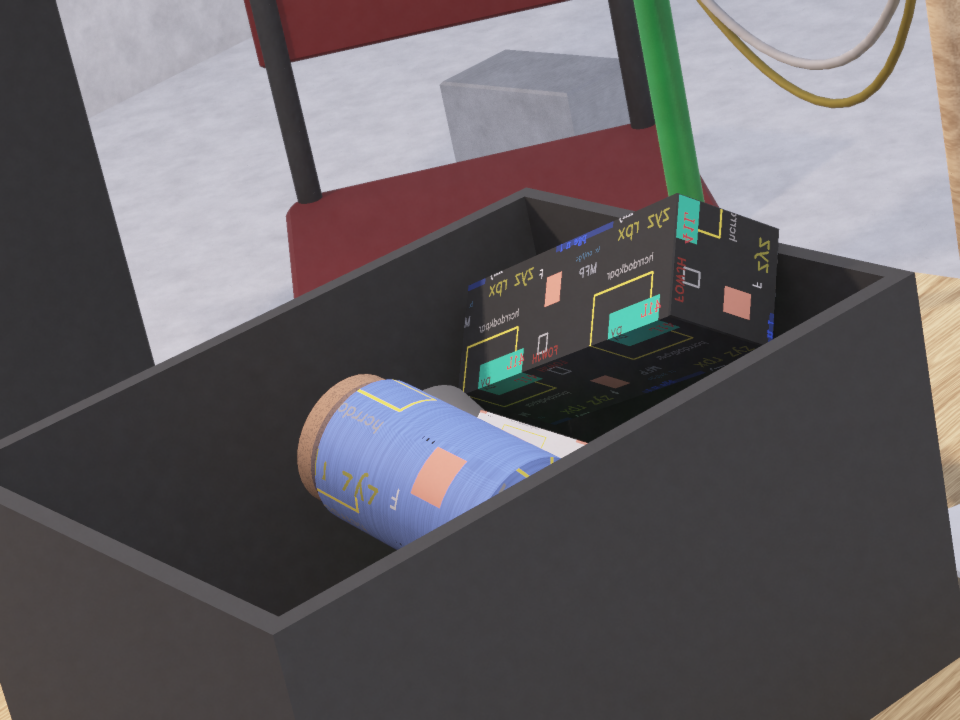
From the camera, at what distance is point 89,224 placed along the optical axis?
3.21 metres

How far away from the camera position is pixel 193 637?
1113mm

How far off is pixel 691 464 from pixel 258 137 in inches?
138.21

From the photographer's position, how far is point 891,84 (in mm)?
4210

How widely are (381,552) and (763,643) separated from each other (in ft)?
0.95

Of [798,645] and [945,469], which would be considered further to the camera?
[945,469]

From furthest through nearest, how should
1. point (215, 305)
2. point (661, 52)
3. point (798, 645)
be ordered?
point (215, 305), point (661, 52), point (798, 645)

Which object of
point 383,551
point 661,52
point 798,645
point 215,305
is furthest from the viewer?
point 215,305

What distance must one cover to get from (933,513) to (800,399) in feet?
0.42

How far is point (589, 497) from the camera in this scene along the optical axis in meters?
1.15

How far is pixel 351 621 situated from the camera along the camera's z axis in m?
1.08

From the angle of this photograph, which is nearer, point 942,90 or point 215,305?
point 942,90

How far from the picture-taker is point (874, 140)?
398.3 cm

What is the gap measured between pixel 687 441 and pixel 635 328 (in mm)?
119

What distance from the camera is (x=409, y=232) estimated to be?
8.750 ft

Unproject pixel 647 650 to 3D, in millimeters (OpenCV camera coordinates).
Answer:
(79, 136, 1193)

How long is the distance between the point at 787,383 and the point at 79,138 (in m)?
2.09

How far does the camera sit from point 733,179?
3948mm

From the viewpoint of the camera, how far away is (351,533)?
56.74 inches

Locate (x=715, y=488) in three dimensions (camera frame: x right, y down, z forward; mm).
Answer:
(111, 61, 1201)

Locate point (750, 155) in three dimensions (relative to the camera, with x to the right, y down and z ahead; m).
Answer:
(0.428, -0.324, 4.032)

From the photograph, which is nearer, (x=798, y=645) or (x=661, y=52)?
(x=798, y=645)

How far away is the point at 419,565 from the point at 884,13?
1.536 feet
